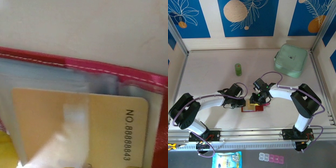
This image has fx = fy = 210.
Camera distance of pixel (12, 134)? Give it in cm. Roughly is fine. Tell me briefly.
=> Looks like 11 centimeters.
depth from camera for the orange-yellow credit card seen at (110, 129)
Give it in cm. Roughly is fine. Tell me briefly.
=> It's 8 centimeters away.
Pixel (141, 81): less than 14 centimeters from camera?
=> yep
Which has the lower depth value, pixel (43, 70) or pixel (164, 100)? Tell me briefly.
=> Pixel (164, 100) is closer to the camera.
Pixel (44, 77) — depth? Give it in cm. Roughly is fine. Tell me briefly.
=> Approximately 9 centimeters.
I'm checking: pixel (70, 100) further than 6 centimeters from the camera?
=> yep
Work out how far pixel (62, 91) is from the camera's viewpoint. Give it in cm. Roughly is fine. Tell me briefly.
=> Looks like 8 centimeters.
